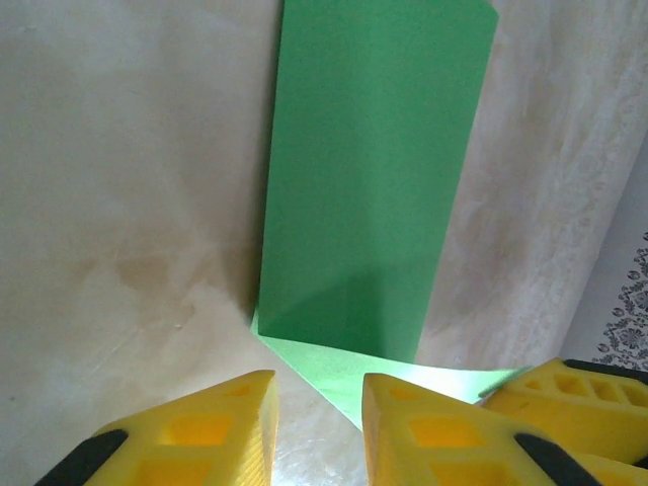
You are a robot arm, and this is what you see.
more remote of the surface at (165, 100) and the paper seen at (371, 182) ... The paper seen at (371, 182)
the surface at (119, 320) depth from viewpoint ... 0.08 meters
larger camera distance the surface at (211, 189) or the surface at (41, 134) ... The surface at (211, 189)
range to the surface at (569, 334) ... 0.62 meters
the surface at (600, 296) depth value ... 0.60 meters
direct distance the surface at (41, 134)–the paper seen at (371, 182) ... 0.09 meters
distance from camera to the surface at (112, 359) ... 0.08 meters
